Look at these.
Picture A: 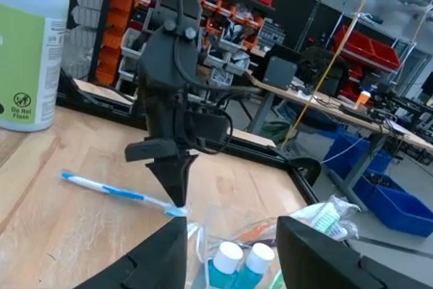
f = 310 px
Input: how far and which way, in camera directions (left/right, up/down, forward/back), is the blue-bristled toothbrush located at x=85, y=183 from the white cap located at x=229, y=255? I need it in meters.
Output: left 0.189 meters, up 0.059 meters and forward 0.169 meters
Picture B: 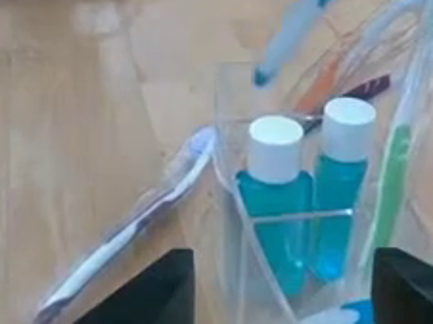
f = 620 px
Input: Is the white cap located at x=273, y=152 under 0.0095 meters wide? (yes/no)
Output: no
